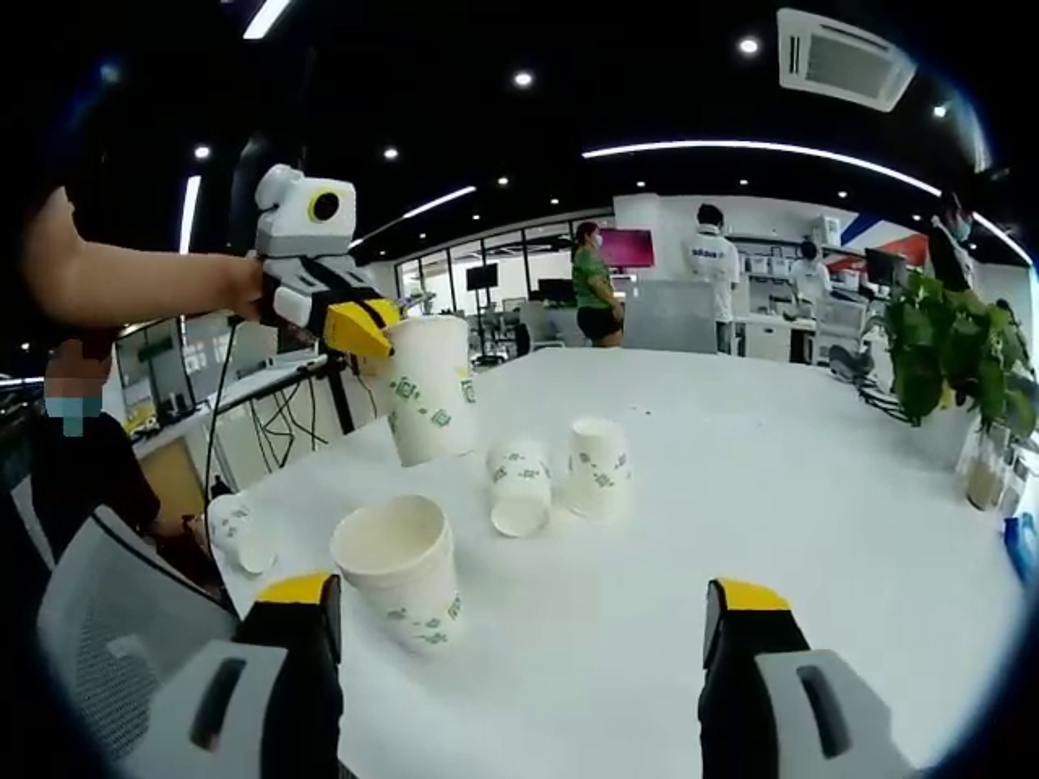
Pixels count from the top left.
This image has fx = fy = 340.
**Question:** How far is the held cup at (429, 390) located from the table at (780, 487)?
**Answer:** Approx. 38.7 cm.

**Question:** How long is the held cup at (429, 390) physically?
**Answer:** Approx. 8.5 cm.

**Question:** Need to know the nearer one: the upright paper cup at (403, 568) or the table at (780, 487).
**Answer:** The upright paper cup.

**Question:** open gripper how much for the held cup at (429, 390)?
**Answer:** Approx. 4.6 cm.

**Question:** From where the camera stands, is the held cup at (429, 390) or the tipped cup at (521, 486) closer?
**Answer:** The held cup.

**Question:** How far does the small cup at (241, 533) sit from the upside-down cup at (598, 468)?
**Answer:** Approx. 45.7 cm.

